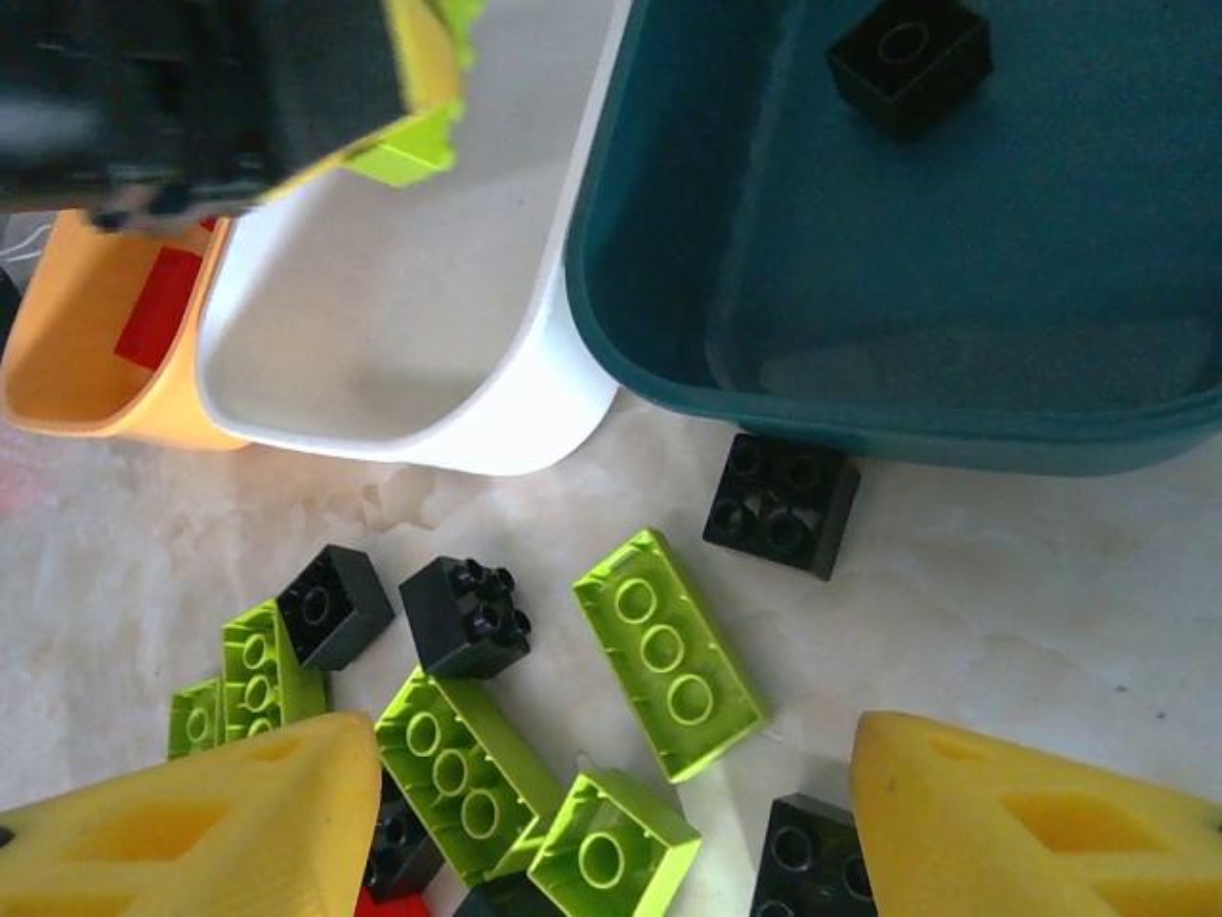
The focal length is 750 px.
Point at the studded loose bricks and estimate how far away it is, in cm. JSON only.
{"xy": [669, 650], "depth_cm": 21.1}
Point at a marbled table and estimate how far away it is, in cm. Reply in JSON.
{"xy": [995, 591], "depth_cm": 18.3}
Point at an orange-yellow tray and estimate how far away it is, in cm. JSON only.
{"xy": [67, 384], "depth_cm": 37.5}
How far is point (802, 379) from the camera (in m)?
0.22
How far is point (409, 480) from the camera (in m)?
0.29
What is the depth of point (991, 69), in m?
0.21
